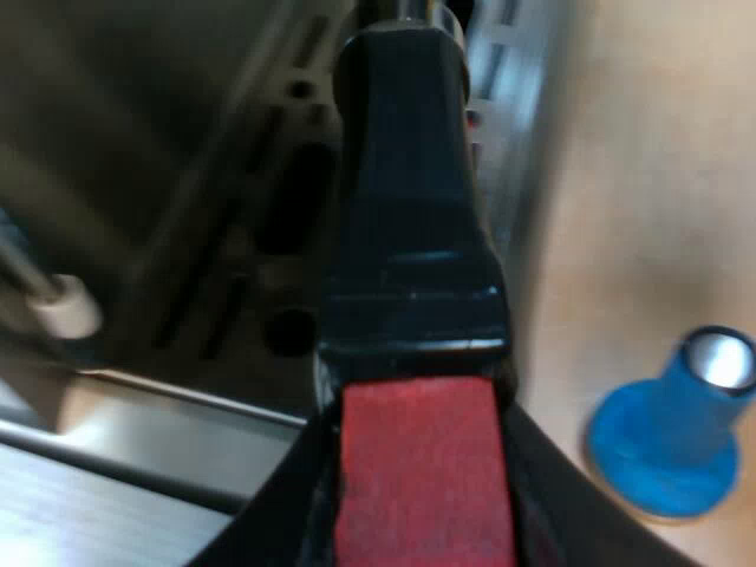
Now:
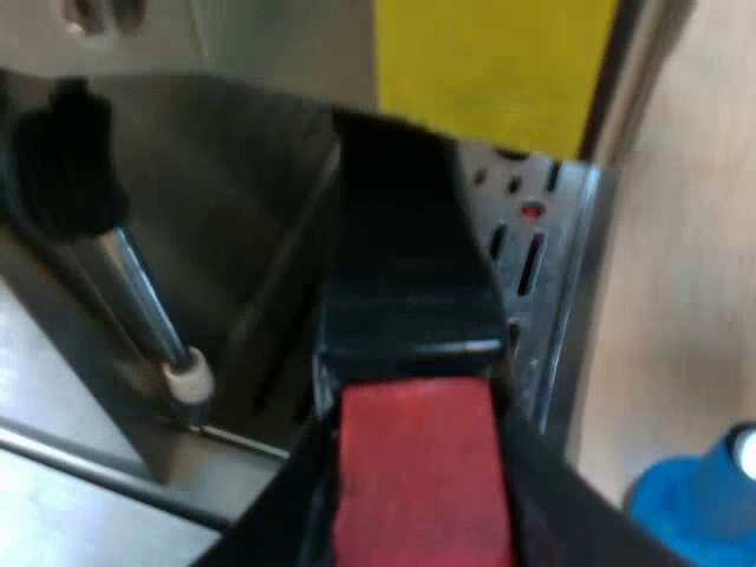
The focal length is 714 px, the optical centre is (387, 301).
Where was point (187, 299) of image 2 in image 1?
[56, 220]
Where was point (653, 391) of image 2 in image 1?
[612, 315]
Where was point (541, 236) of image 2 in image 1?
[479, 149]
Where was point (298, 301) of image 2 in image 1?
[208, 230]
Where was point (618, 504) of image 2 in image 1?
[577, 439]
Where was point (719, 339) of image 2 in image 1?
[683, 257]
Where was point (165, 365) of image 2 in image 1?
[31, 295]
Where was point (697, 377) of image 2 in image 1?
[659, 298]
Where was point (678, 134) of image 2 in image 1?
[636, 47]
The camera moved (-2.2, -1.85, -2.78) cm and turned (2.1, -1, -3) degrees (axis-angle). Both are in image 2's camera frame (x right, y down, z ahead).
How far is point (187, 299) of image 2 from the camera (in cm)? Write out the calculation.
In image 1: (56, 220)
Lens distortion: small
Corrected for the turn = (56, 220) rotated by (-2.1, 1, 3) degrees = (76, 230)
Shift in x = 76 - 187 = -111 px
Pixels from centre = 76 - 387 = -311 px
Depth = (focal length · move right - pixels from centre · move ahead) / shift = (714 · (-2.2) - (-311) · (-2.78)) / (-111) = (-1570.8 - 864.58) / (-111) = -2435.38 / (-111) = 21.9 cm
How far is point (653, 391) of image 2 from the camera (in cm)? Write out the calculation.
In image 1: (612, 315)
Lens distortion: small
Corrected for the turn = (612, 315) rotated by (-2.1, 1, 3) degrees = (624, 354)
Shift in y = 354 - 391 = -37 px
Pixels from centre = 354 - 301 = 53 px
Depth = (focal length · move down - pixels from centre · move ahead) / shift = (714 · (-1.85) - 53 · (-2.78)) / (-37) = (-1320.9 - (-147.34)) / (-37) = -1173.56 / (-37) = 31.7 cm
